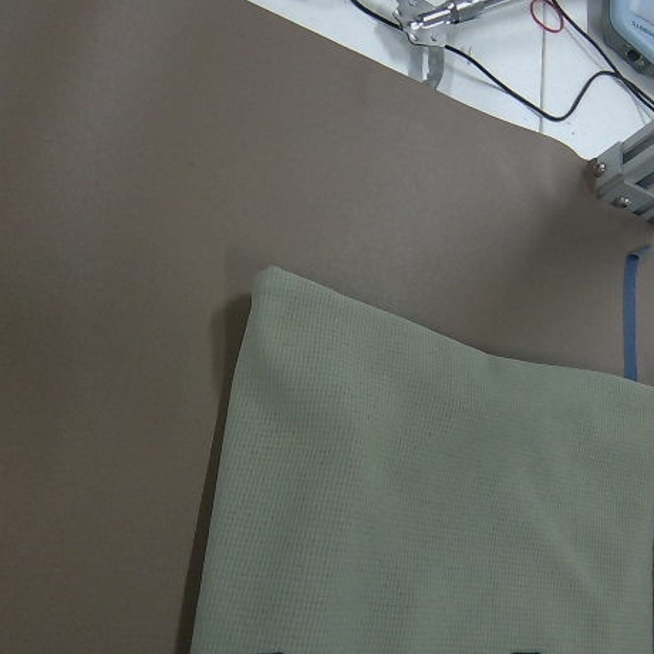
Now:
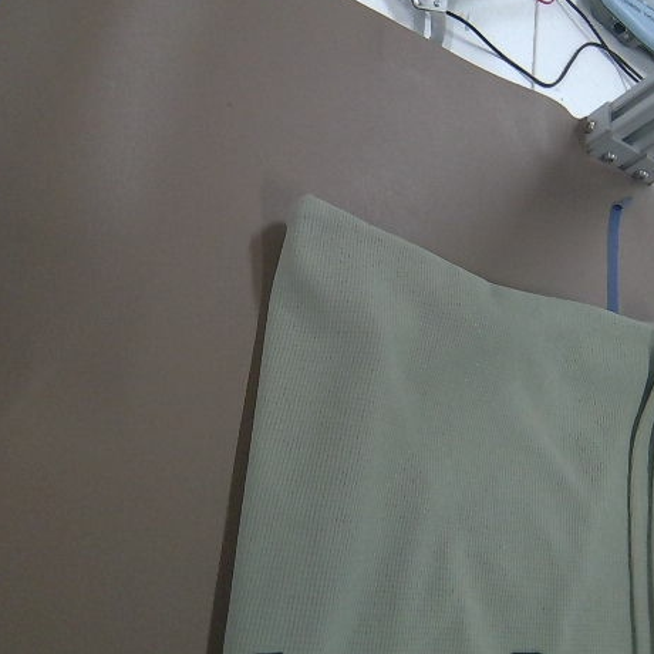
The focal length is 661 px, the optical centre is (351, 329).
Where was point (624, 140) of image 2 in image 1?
[638, 183]
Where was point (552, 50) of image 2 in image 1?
[561, 81]
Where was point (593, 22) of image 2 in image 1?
[605, 49]
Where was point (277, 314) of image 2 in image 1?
[235, 407]
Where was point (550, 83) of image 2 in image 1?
[560, 116]
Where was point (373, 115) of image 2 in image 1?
[352, 169]
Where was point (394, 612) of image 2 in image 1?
out of view
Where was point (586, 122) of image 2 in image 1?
[595, 165]
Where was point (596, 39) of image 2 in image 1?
[609, 67]
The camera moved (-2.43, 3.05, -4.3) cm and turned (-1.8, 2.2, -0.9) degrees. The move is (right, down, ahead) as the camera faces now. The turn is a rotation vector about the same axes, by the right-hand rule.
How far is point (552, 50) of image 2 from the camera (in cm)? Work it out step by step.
Same point in image 1: (561, 81)
Lens distortion: small
Without the rotation = (561, 81) rotated by (1.8, -2.2, 0.9) degrees = (540, 63)
Disparity in y = 63 − 50 = 13 px
Pixels from centre = 63 − 329 = -266 px
Depth = (focal length × move down − pixels from centre × move ahead) / disparity = (661 × 3.05 − (-266) × (-4.3)) / 13 = (2016.05 − 1143.8) / 13 = 872.25 / 13 = 67.1 cm
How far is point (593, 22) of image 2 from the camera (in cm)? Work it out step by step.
Same point in image 1: (605, 49)
Lens distortion: small
Without the rotation = (605, 49) rotated by (1.8, -2.2, 0.9) degrees = (584, 32)
Disparity in y = 32 − 22 = 10 px
Pixels from centre = 32 − 329 = -297 px
Depth = (focal length × move down − pixels from centre × move ahead) / disparity = (661 × 3.05 − (-297) × (-4.3)) / 10 = (2016.05 − 1277.1) / 10 = 738.95 / 10 = 73.9 cm
